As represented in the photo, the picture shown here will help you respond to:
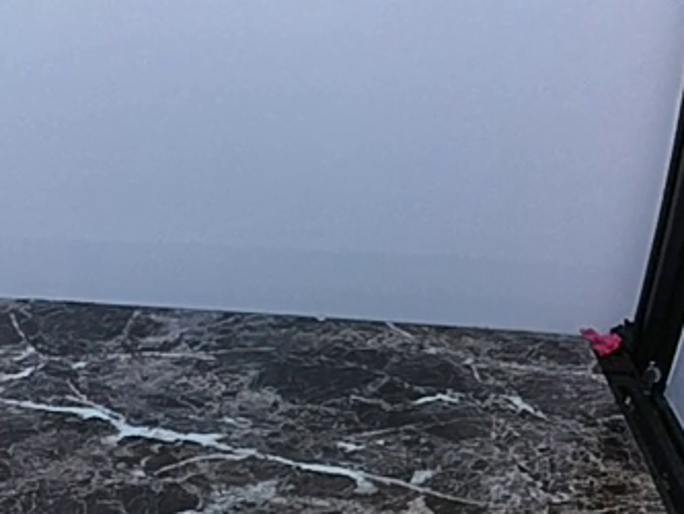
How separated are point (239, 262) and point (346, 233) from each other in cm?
8.1

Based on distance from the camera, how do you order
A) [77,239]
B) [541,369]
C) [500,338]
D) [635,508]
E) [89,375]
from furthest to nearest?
1. [77,239]
2. [500,338]
3. [541,369]
4. [89,375]
5. [635,508]

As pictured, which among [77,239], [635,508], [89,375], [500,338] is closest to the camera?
[635,508]

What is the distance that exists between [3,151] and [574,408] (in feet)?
1.436

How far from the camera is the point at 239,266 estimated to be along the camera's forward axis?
51.0 cm

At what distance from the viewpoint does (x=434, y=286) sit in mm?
509

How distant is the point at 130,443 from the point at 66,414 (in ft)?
0.158

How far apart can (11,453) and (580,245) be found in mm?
398

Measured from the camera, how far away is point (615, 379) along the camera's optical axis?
468 millimetres

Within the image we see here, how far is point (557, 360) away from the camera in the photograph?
448mm

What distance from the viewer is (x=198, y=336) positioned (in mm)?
456

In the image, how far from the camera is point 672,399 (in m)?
0.481

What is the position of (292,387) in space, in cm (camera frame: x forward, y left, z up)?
(40.4, 2.9, -7.6)

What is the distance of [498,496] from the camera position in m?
0.320

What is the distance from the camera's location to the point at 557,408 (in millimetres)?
392

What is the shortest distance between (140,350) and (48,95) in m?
0.199

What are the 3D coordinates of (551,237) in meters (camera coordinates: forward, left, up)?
(0.491, -0.150, 0.016)

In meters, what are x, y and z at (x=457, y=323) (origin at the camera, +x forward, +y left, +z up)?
(0.518, -0.086, -0.049)

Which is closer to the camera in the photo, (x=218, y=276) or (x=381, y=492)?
(x=381, y=492)

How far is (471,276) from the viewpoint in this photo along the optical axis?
505 millimetres

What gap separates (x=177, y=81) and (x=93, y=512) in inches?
11.45

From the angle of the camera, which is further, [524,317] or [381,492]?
[524,317]

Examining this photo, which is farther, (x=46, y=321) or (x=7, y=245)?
(x=7, y=245)
